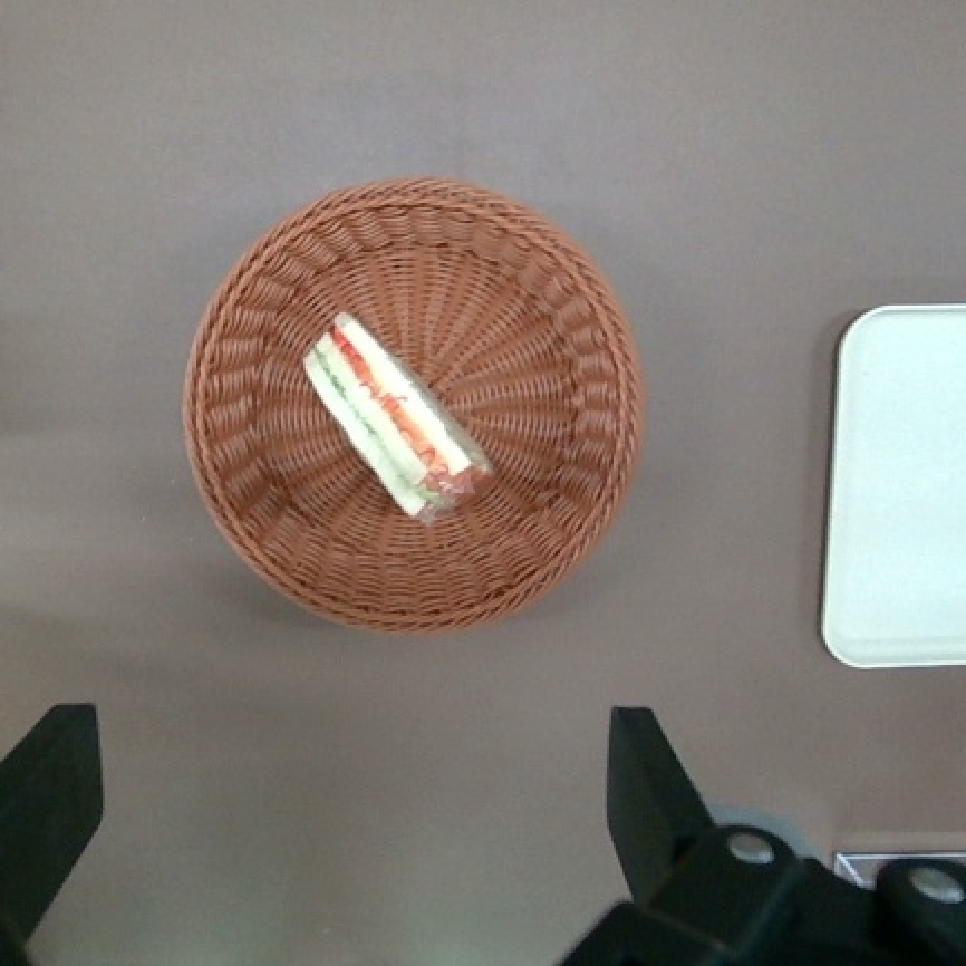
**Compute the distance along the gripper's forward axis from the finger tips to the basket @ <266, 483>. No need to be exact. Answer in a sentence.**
Along the gripper's pointing direction, the basket @ <266, 483> lies ahead of the fingertips by 43 cm.

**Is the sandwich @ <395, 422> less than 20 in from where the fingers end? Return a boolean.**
True

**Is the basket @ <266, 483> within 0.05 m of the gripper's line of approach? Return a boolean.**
False

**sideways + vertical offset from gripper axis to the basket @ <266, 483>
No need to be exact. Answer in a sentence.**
In the gripper's own frame, pointing the fingers straight at the basket @ <266, 483> calls for a shift of 9 cm left and 5 cm down.

